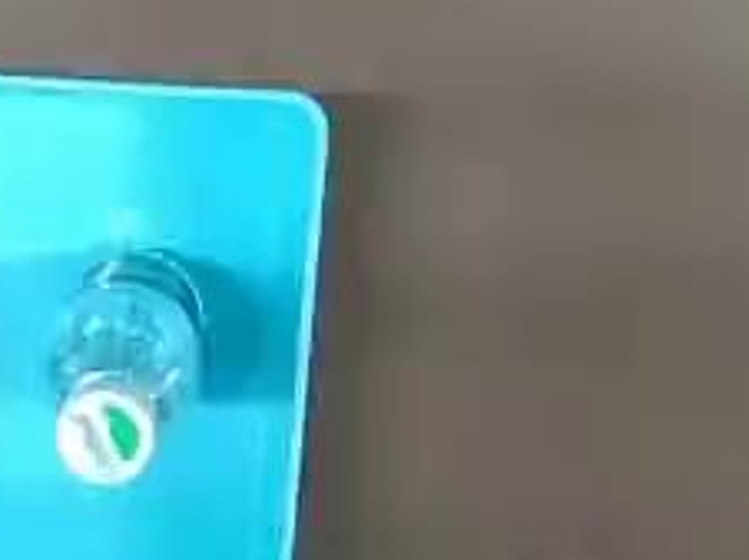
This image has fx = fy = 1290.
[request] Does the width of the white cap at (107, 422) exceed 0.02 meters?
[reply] Yes.
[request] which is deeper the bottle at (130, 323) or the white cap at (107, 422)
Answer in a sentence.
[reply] Checking the bottle at (130, 323) against the white cap at (107, 422), the farther from the camera turns out to be the bottle.
